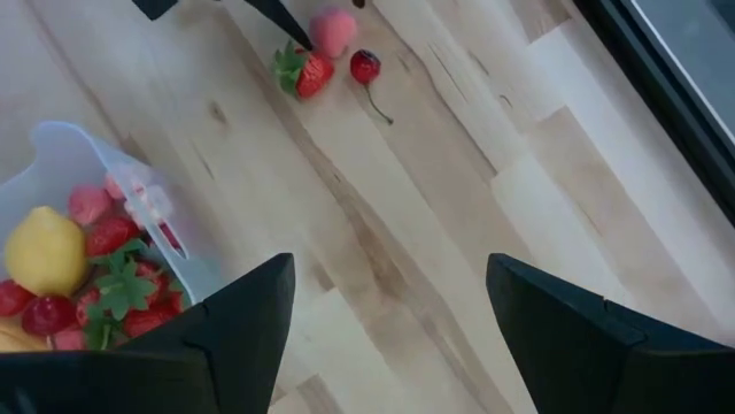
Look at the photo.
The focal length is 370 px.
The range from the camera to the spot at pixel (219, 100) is 10.8 in.
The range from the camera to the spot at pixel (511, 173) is 10.9 in.
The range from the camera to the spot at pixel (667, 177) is 11.0 in.
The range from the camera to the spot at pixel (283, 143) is 10.8 in.
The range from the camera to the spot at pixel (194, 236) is 10.5 in.
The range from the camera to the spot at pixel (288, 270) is 3.7 in.
